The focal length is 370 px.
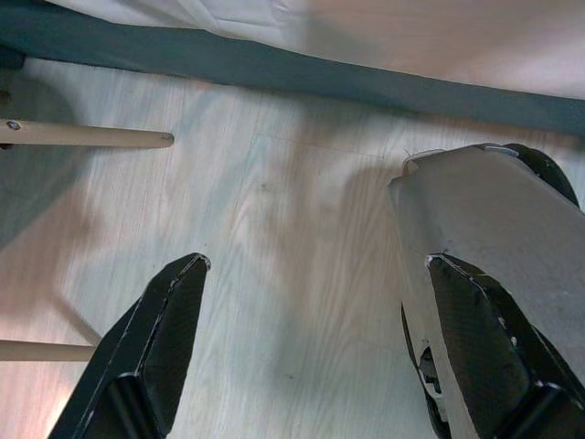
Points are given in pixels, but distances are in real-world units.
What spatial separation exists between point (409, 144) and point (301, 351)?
1.133 feet

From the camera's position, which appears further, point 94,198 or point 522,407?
point 94,198

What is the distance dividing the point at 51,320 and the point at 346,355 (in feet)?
1.743

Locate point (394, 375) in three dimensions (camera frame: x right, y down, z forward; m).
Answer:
(0.139, 0.220, 0.522)

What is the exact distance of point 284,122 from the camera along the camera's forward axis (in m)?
0.591

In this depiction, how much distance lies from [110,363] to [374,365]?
0.518 m

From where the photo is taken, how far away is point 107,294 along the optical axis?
0.638 metres

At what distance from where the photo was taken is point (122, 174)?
0.653 m

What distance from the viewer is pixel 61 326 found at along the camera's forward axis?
66.2 cm

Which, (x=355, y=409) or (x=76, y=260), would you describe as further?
(x=76, y=260)

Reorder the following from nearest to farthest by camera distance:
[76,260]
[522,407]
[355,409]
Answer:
[522,407], [355,409], [76,260]

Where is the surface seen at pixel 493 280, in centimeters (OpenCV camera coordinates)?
(4.8, 1.5, 9.1)

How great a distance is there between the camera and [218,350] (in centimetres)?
58.4

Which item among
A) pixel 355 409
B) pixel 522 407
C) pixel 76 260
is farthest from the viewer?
pixel 76 260

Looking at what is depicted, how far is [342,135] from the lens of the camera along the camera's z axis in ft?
1.860

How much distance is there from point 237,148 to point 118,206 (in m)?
0.238

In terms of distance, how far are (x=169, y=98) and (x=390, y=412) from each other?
60.6 cm

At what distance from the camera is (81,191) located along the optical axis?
673 mm

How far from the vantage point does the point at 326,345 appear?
54.8 cm

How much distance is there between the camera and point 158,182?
632 millimetres

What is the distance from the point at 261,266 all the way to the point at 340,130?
241 mm

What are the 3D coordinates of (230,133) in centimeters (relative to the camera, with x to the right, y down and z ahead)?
(-10.6, -14.0, 61.0)
